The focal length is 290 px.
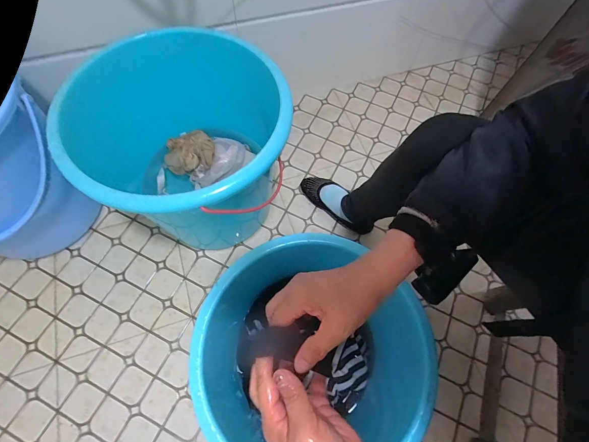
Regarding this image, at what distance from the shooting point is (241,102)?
676mm

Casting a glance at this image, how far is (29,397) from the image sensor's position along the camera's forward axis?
2.072 feet

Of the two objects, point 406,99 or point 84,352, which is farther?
point 406,99

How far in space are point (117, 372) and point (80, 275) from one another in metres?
0.261

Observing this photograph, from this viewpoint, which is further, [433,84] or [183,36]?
[433,84]

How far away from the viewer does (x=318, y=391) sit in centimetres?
31.1

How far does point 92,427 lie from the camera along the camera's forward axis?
0.614m

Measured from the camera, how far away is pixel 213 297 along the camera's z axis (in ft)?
1.397

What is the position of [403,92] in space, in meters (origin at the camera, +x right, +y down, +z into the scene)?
(0.387, -0.456, 1.039)

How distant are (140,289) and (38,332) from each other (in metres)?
0.237

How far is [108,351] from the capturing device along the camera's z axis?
0.674 metres

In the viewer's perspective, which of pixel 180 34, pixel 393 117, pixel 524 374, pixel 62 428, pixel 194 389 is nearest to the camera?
pixel 194 389

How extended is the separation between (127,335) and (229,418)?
42.4 centimetres

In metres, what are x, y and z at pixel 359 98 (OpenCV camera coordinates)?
(0.227, -0.427, 1.018)

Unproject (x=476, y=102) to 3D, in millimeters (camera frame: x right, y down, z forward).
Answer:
(654, -425, 1043)

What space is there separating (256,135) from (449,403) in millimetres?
778

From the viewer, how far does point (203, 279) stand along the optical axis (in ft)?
2.431

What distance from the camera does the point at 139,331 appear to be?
0.688 meters

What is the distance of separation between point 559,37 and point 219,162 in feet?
3.312

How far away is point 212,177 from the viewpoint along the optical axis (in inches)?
28.60

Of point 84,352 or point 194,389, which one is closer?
point 194,389

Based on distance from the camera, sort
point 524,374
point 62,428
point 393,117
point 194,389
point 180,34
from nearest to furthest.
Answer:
point 194,389 < point 180,34 < point 62,428 < point 524,374 < point 393,117

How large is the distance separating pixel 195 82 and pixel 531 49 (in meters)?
1.354
